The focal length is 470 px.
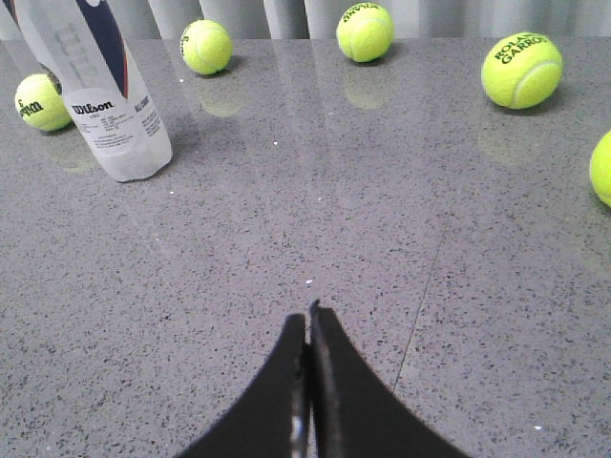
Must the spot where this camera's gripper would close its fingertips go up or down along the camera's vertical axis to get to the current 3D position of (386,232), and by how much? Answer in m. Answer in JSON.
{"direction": "up", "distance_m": 0.022}

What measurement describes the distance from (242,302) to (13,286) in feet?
0.651

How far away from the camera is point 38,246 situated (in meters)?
0.411

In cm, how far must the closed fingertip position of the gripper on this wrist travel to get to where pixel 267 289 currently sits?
21.0

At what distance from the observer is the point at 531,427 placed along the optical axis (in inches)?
8.90

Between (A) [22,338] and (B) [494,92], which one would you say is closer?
(A) [22,338]

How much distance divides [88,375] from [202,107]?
35.5cm

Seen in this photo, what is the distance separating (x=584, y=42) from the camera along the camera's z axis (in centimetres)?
51.0

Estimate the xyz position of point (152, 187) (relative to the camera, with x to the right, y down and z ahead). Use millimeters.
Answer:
(-151, -30, 450)

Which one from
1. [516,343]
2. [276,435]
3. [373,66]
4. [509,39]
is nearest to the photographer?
[276,435]

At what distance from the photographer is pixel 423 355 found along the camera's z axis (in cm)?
26.5

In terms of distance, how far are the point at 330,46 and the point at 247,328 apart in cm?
45.8

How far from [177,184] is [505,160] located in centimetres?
29.3

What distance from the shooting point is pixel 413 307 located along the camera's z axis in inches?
11.43

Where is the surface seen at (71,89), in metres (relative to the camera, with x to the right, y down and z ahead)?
(-0.194, -0.106, 0.384)

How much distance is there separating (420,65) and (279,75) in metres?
0.175

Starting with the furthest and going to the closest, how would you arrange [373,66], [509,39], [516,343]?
[373,66], [509,39], [516,343]

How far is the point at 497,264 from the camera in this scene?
0.998 feet

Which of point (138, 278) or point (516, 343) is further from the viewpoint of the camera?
point (138, 278)

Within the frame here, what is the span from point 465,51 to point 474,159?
21.9 cm

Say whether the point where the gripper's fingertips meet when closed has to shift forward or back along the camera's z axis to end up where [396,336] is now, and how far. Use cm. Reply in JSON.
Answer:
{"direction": "forward", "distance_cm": 16.0}

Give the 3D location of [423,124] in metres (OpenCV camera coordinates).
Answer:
(0.109, -0.090, 0.447)

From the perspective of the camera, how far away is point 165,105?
0.590m

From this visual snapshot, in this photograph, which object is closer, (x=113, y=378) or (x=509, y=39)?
(x=113, y=378)

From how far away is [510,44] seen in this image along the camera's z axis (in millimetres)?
404

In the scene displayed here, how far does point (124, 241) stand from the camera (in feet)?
1.295

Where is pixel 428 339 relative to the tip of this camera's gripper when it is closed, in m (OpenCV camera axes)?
(0.068, 0.038, 0.155)
